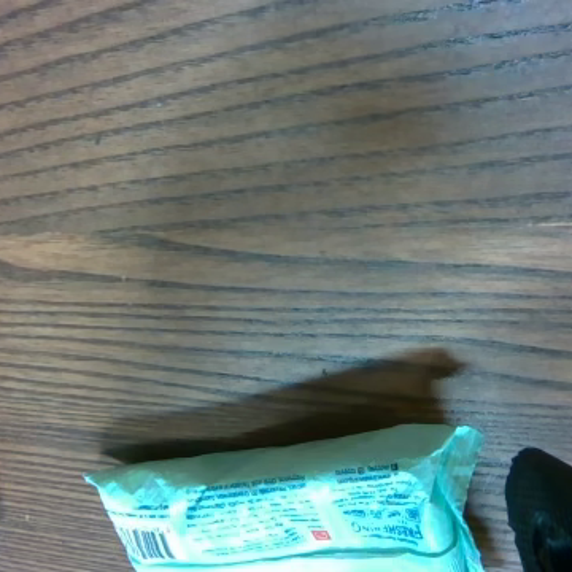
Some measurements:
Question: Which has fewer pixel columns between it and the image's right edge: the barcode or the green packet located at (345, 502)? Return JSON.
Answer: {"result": "the green packet"}

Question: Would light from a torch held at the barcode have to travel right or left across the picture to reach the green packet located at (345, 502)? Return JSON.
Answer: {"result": "right"}

